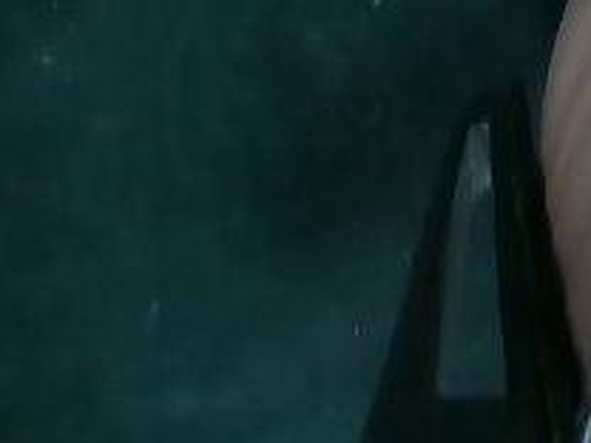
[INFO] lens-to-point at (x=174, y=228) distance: 155 mm
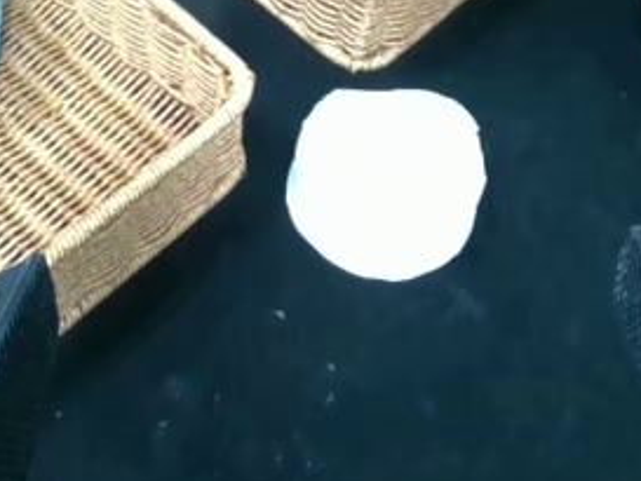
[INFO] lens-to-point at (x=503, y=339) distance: 383 mm
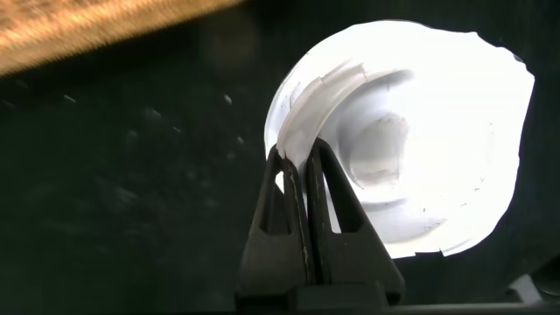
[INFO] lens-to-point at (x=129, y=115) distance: 219 mm
